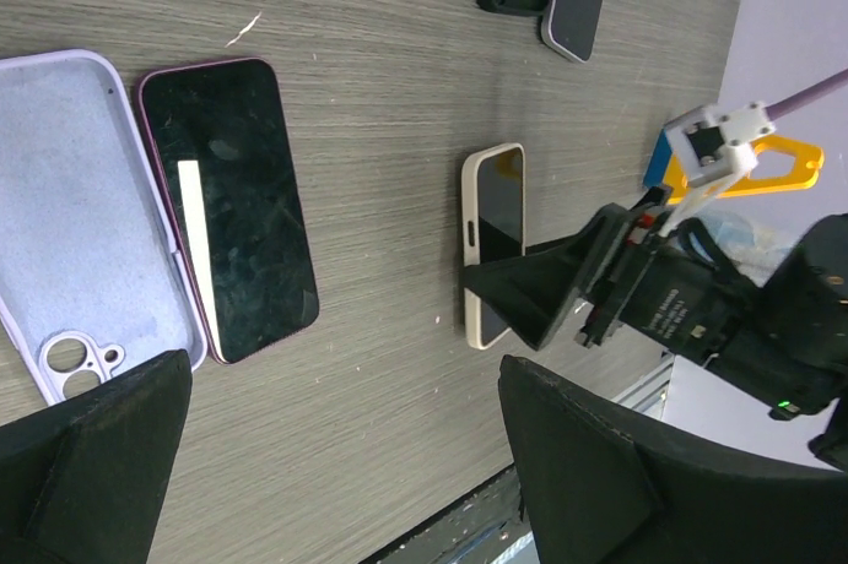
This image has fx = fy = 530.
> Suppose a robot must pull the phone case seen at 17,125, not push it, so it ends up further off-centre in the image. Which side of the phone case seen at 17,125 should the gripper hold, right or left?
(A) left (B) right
A
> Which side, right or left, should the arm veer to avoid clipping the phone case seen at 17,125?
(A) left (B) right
B
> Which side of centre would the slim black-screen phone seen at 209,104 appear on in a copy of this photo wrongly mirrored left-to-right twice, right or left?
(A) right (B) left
B
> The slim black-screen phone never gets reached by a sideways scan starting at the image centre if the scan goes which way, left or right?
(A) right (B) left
A
